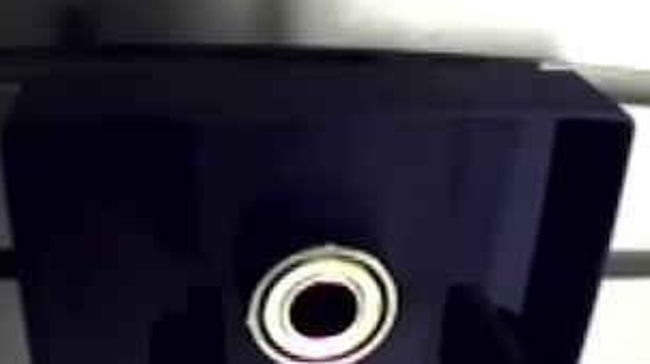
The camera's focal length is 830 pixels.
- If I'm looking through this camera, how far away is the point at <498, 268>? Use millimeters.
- 202 mm
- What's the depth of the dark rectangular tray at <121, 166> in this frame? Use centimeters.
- 17.7 cm
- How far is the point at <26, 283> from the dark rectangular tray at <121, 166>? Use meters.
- 0.035 m
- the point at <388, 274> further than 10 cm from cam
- yes
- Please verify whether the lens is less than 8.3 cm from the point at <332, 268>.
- no
